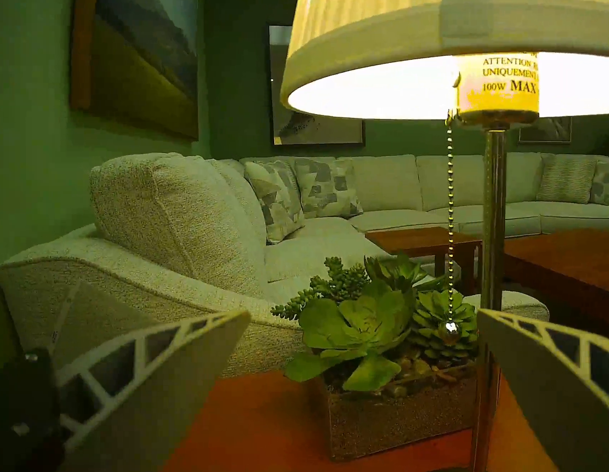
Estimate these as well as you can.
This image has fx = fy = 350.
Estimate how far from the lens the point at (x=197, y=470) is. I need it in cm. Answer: 35.7 centimetres
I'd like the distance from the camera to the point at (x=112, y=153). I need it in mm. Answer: 992 millimetres
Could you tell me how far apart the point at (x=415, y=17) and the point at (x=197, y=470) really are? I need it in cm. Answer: 43.6 centimetres
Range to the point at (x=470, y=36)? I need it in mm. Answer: 77 millimetres
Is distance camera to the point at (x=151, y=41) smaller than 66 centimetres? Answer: no
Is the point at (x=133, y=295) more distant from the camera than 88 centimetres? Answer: no
